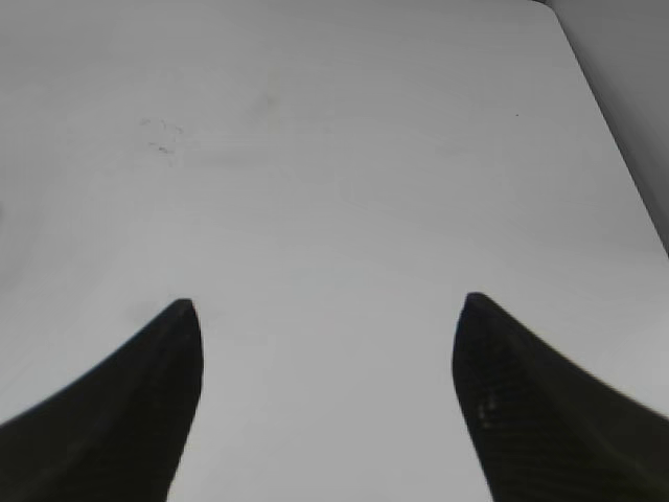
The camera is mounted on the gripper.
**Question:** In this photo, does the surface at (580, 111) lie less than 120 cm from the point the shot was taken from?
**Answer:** Yes

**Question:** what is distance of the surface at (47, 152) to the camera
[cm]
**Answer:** 42.6

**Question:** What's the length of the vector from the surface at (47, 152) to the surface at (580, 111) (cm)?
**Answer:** 47.6

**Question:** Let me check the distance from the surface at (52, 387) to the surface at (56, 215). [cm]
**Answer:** 13.6

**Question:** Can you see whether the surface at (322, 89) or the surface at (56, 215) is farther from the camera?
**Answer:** surface at (322, 89)

